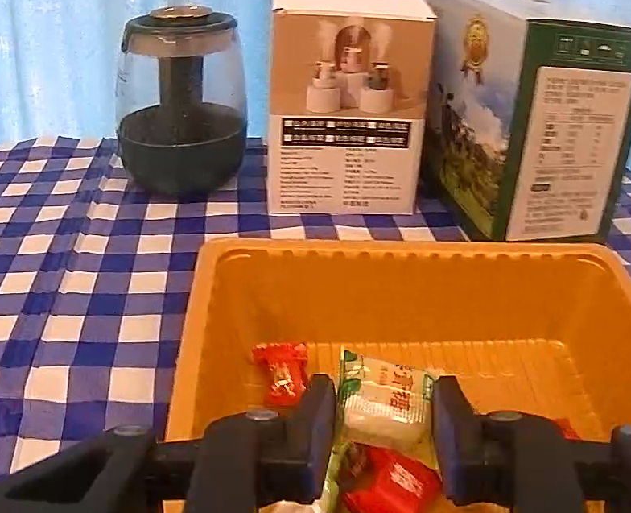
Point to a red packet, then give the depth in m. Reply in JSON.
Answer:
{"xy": [390, 482], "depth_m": 0.271}

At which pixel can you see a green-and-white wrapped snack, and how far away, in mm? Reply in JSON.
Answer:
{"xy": [386, 402], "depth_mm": 147}

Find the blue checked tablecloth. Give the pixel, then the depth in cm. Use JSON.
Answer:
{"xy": [1, 298], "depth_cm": 41.2}

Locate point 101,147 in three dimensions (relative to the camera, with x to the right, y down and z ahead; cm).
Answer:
(-24.3, -12.0, 64.2)

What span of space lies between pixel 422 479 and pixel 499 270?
0.152 meters

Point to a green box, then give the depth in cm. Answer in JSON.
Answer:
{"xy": [530, 103], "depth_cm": 41.3}

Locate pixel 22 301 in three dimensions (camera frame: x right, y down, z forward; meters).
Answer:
(-0.220, 0.034, 0.410)

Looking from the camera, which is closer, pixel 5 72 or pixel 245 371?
pixel 245 371

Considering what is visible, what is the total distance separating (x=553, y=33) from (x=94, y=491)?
1.358 feet

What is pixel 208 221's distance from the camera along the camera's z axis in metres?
0.523

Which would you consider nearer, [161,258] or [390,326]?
[390,326]

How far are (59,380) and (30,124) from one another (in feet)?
2.223

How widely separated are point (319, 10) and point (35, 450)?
373mm

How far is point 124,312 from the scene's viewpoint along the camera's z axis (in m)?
0.410

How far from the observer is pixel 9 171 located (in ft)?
1.952

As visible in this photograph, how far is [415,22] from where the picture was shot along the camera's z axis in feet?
1.478

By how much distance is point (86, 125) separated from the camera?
871mm

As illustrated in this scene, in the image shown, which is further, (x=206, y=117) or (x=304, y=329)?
(x=206, y=117)

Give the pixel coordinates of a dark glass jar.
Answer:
(183,103)

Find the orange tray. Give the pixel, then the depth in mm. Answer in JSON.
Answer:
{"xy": [443, 289], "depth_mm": 375}

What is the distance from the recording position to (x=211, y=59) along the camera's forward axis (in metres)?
0.504

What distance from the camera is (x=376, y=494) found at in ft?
0.866

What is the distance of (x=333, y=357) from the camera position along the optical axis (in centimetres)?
37.8
